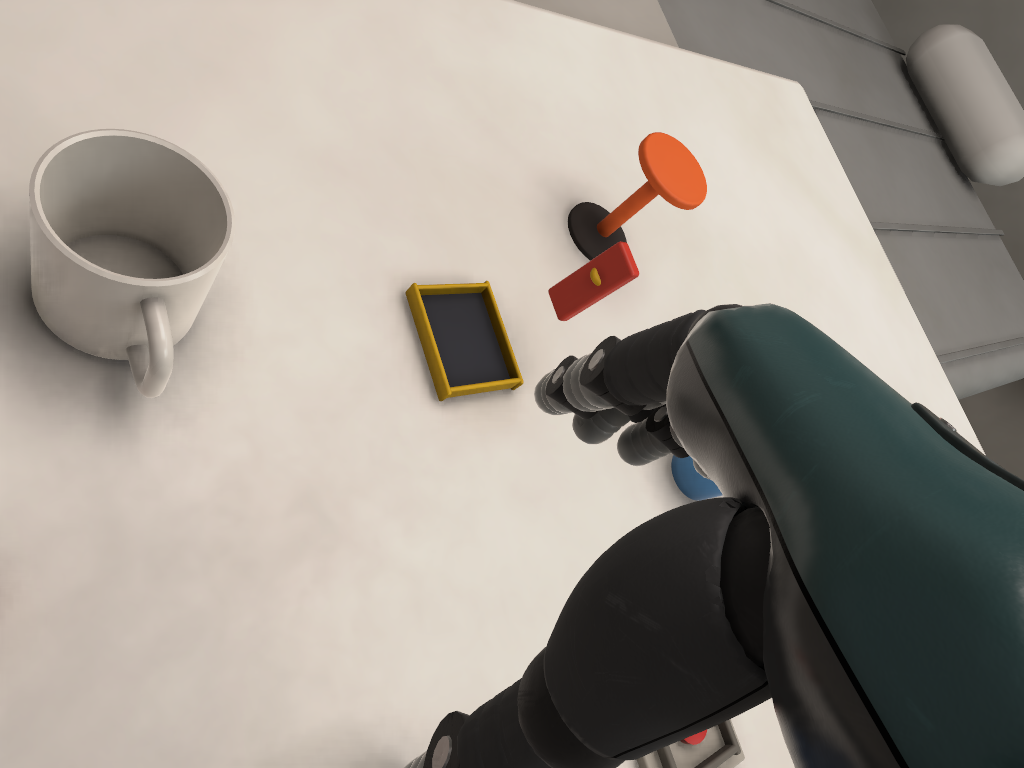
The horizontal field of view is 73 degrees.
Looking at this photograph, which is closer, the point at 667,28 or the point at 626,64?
the point at 626,64

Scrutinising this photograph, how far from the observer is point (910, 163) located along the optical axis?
164.4 cm

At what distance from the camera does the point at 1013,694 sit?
0.061m

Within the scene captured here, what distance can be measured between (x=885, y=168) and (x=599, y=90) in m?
1.053

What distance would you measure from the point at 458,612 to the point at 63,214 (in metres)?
0.331

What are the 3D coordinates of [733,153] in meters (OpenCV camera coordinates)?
(0.292, -0.304, 0.916)

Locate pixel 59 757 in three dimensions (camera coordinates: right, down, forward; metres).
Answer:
(-0.211, 0.174, 0.324)

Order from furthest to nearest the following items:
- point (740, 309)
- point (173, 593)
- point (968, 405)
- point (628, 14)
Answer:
point (968, 405), point (628, 14), point (173, 593), point (740, 309)

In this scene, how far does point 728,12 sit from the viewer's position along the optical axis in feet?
4.562

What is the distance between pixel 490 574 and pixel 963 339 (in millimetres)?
1341

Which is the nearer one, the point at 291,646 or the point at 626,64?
the point at 291,646

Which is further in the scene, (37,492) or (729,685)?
(37,492)

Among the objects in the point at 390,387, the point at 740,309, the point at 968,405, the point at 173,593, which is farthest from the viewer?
the point at 968,405

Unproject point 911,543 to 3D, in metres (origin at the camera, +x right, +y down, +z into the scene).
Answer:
(0.043, 0.017, 0.074)

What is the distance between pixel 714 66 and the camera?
38.71 inches

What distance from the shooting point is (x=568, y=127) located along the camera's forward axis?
2.410 ft

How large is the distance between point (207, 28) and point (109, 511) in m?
0.373

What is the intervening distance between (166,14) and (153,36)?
26 mm

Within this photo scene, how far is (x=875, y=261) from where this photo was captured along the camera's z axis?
103.3 cm

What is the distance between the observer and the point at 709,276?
0.774 metres

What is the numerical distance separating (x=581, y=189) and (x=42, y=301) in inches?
19.31

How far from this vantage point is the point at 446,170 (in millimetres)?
610

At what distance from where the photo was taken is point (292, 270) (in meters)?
0.488
